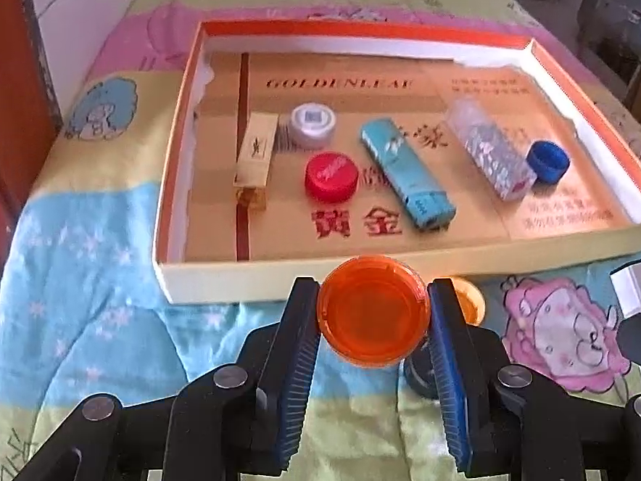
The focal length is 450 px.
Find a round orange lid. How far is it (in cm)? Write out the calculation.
Location: (370, 305)
Endpoints: (373, 255), (373, 367)
Apparent span = 367 - 255 = 112 px
True span: about 3.1 cm
Depth = focal length * true span / apparent span = 450 * 3.1 / 112 = 12.5 cm
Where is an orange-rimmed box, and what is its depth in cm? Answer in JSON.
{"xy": [302, 246], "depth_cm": 22.3}
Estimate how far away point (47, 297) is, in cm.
17.0
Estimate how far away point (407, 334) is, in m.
0.117
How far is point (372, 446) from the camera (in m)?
0.157
